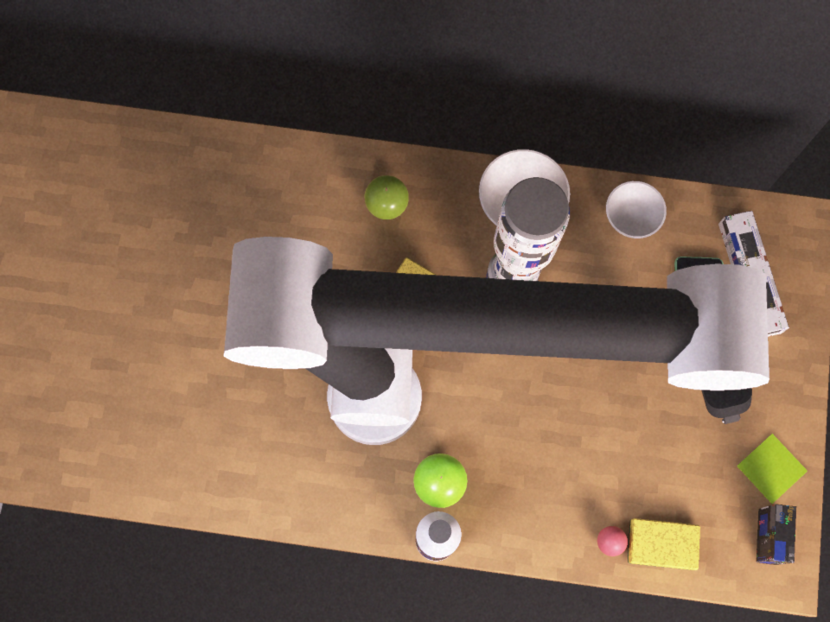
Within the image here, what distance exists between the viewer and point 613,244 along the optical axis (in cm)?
180.7

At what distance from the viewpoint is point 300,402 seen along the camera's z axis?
1.740m

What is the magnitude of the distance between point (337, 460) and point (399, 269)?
0.297m

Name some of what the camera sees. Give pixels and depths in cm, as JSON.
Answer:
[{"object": "tile", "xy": [772, 468], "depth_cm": 172.0}, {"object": "box", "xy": [776, 535], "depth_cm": 161.7}]

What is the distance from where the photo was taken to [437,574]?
2567 millimetres

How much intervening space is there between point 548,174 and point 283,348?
0.776m

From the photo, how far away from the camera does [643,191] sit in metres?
1.811

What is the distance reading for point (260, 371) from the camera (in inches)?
68.96

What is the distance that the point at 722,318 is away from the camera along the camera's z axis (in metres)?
1.210

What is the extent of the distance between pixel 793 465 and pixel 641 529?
252 mm

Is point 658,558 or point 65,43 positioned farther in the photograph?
point 65,43

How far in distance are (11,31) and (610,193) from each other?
109.3 cm

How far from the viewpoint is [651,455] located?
1726 millimetres

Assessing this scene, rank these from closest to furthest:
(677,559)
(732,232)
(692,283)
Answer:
(692,283) < (677,559) < (732,232)

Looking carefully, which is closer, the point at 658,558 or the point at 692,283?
the point at 692,283

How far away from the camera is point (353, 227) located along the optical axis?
71.22 inches

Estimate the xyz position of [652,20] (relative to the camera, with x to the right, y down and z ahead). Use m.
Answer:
(0.351, -0.430, 1.727)

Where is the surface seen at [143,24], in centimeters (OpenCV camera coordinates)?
(-45.8, -48.3, 196.8)
